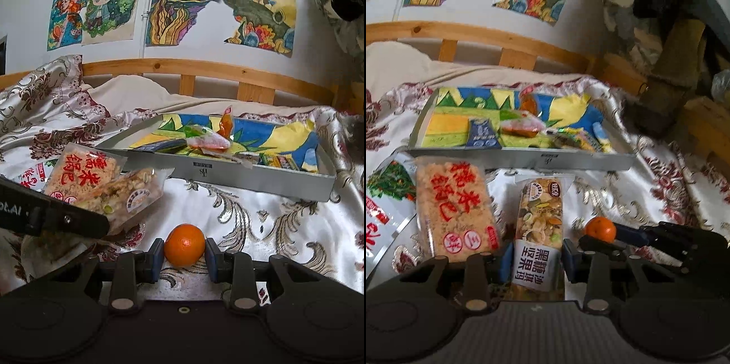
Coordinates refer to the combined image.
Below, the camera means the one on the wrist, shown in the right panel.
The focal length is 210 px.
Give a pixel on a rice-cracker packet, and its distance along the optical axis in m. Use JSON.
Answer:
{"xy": [454, 207], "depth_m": 0.156}

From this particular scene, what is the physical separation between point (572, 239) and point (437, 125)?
0.285 m

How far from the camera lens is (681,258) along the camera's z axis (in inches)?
6.16

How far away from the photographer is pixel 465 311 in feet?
0.168

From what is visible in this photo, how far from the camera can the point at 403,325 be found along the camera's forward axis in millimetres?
37

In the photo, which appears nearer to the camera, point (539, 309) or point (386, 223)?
point (539, 309)

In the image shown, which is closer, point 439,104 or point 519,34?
point 439,104

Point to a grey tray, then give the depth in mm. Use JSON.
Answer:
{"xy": [524, 161], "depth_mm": 268}

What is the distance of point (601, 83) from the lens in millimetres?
520

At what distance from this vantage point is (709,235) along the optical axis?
0.532 feet

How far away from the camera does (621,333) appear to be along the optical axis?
0.044 metres

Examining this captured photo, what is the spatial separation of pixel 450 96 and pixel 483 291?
433 millimetres

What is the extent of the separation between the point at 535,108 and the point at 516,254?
285mm

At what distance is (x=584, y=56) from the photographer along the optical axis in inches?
26.40

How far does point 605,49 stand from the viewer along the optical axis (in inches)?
28.09

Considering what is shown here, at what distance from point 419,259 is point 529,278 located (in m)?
0.098

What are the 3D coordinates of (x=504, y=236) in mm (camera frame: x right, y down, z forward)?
(-41, 52, 192)

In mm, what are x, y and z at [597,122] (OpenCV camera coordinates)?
(109, -131, 433)

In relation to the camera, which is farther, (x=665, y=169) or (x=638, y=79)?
(x=638, y=79)

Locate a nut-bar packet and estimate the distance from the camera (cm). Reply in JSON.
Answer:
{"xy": [540, 221], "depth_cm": 15.1}
